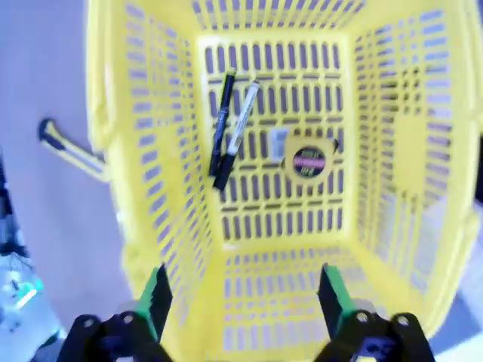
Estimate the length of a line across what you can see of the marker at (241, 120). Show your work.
Actual size ≈ 13.5 cm
Endpoints: (218, 188), (256, 81)
Size in pixels = √((256 - 218)² + (188 - 81)²) = 114 px
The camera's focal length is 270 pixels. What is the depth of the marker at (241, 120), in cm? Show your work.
Depth = focal length · actual size / size in pixels = 270 · 13.5 / 114 = 32.0 cm
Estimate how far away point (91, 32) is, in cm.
12.0
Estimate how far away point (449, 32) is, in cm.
13.7
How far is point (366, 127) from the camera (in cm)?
28.9
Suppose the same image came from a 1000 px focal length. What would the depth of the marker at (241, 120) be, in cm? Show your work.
Depth = focal length · actual size / size in pixels = 1000 · 13.5 / 114 = 118.4 cm
